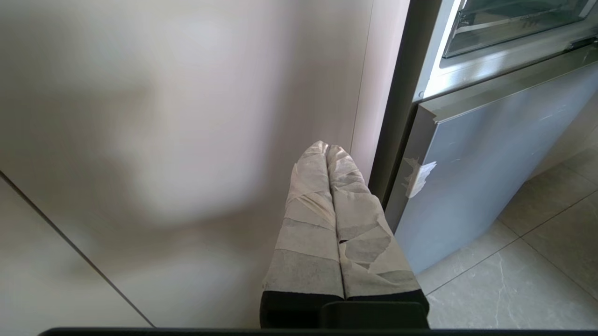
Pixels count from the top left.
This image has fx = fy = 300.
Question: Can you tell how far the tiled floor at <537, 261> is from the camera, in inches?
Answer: 45.8

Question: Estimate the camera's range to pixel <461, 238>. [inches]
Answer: 41.6

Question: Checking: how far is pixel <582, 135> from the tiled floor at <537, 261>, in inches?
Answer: 21.7

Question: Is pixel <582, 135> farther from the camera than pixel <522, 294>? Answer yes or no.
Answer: Yes.

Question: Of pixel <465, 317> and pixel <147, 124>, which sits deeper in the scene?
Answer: pixel <465, 317>

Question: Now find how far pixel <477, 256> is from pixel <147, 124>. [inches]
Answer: 49.5

